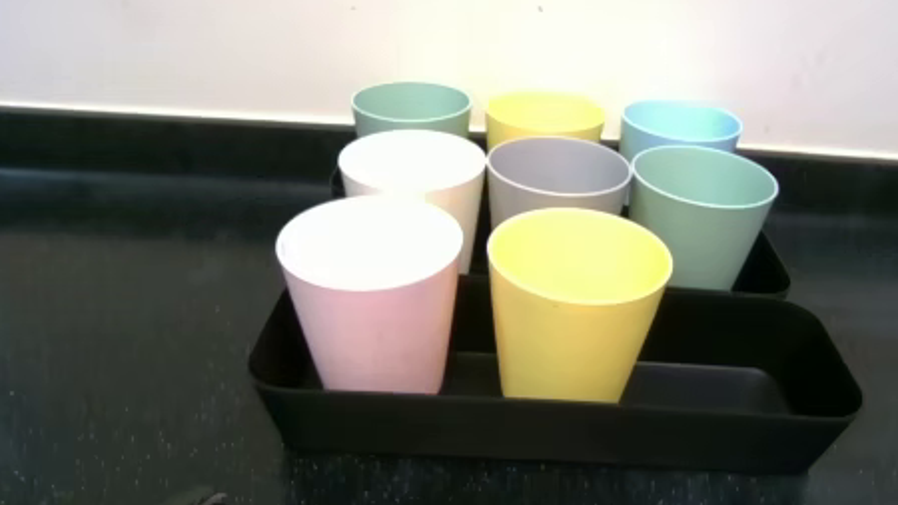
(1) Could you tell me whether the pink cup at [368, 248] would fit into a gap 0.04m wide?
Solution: No
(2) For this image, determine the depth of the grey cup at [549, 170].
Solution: 36.7cm
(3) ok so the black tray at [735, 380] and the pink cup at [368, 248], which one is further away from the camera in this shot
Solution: The black tray
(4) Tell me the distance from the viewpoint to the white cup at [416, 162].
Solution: 34.7cm
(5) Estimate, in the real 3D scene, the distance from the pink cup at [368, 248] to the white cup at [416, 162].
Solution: 8.1cm
